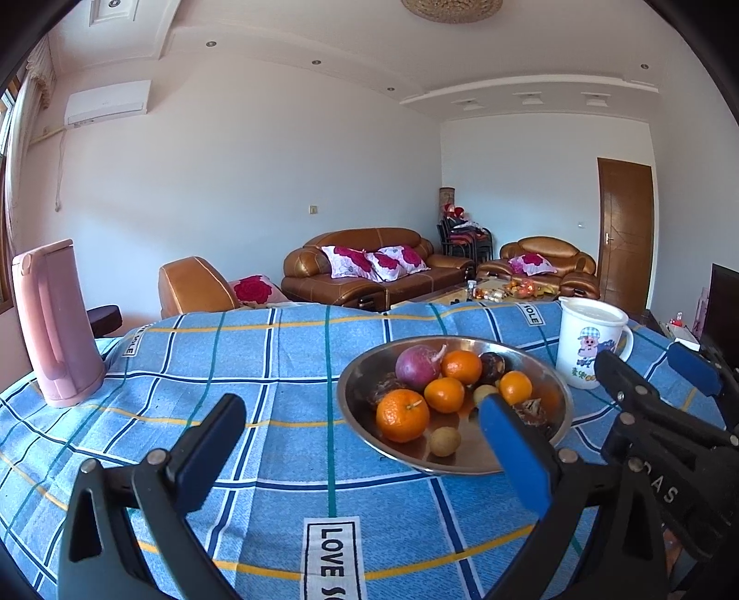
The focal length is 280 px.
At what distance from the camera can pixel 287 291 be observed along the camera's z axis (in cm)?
253.6

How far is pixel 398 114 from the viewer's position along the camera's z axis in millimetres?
3314

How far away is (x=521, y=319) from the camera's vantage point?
375 millimetres

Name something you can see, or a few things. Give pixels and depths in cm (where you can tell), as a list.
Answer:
- pink kettle [51, 323]
- cartoon pig [587, 342]: 25.0 cm
- blue checked tablecloth [259, 369]: 34.1 cm
- purple onion [416, 369]: 28.6 cm
- small brown fruit [445, 441]: 20.4 cm
- steel bowl [358, 376]: 29.6 cm

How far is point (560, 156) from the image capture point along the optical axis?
109.19 inches

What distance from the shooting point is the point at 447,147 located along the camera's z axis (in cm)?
398.1

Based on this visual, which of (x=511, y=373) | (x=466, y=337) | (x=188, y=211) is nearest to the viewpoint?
(x=511, y=373)

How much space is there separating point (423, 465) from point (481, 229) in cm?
424.7

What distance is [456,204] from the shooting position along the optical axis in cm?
417.9

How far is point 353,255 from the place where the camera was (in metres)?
2.54

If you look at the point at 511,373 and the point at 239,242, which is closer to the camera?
the point at 511,373

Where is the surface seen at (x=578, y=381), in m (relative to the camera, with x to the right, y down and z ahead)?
(0.271, 0.083, 0.269)

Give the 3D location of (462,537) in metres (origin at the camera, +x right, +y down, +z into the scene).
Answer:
(0.065, 0.144, 0.133)

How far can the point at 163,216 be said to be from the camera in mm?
1823

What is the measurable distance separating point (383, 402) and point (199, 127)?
2.77 metres

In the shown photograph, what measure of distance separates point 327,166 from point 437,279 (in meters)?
1.73

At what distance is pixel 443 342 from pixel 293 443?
0.22 metres

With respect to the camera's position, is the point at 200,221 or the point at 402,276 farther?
the point at 402,276
